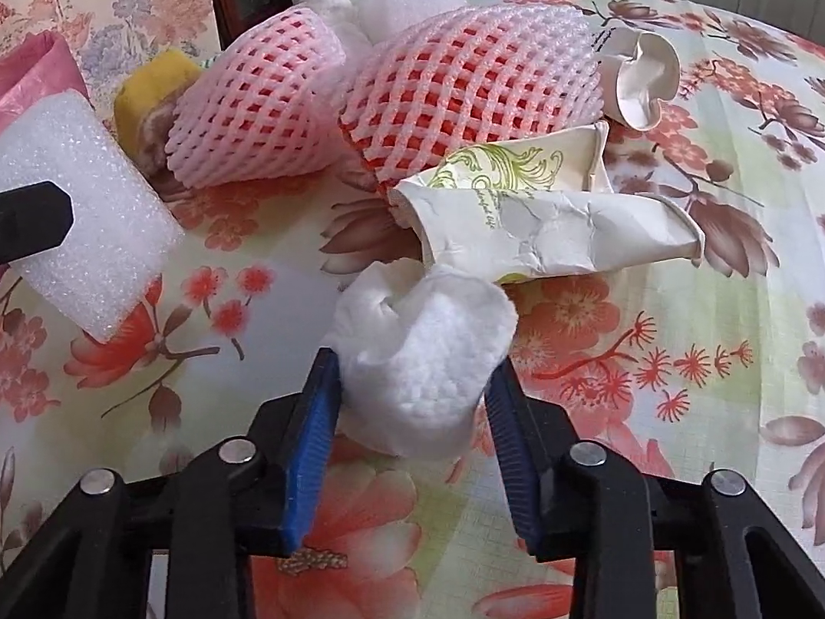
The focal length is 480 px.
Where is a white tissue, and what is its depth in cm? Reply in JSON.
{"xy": [418, 342], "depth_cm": 10.3}
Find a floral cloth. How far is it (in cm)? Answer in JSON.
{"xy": [815, 314], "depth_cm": 14.3}
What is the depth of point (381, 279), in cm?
12.4
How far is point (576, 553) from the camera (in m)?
0.063
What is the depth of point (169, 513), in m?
0.063
